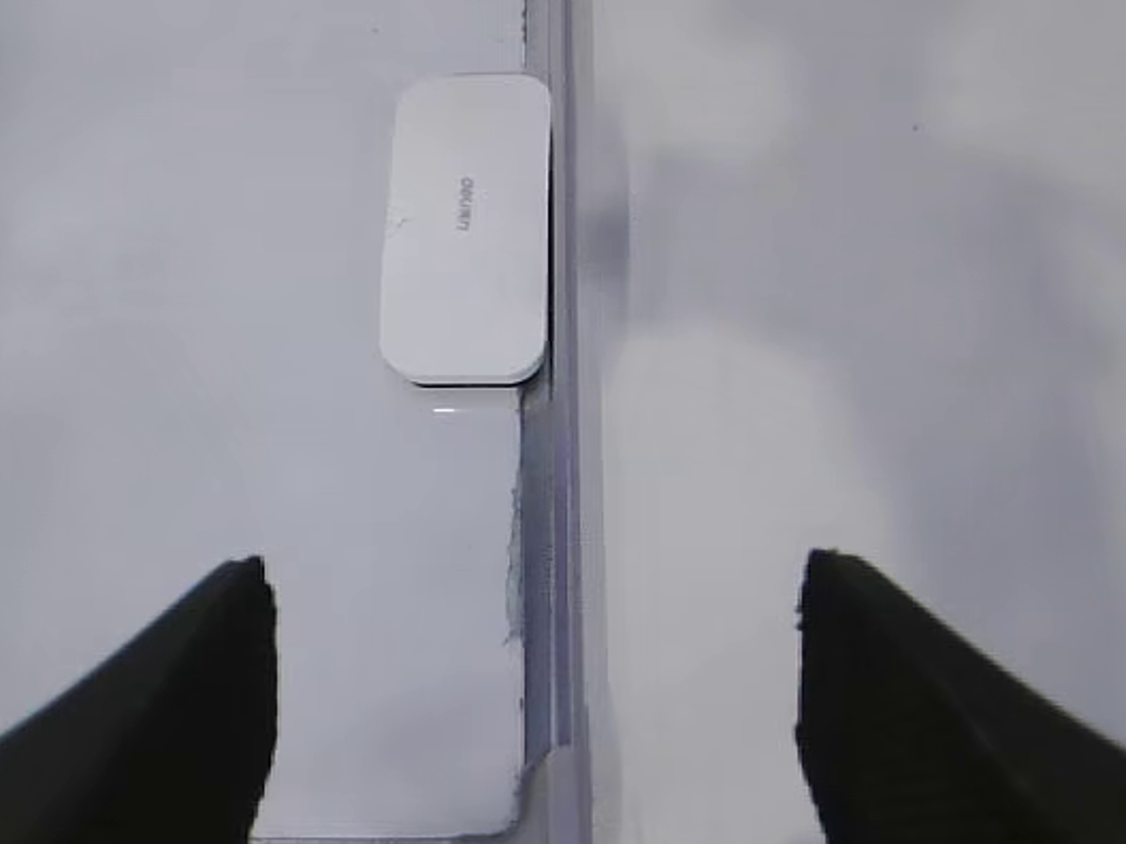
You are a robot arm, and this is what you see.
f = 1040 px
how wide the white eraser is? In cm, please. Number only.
6.0
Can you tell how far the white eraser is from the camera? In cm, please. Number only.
38.5
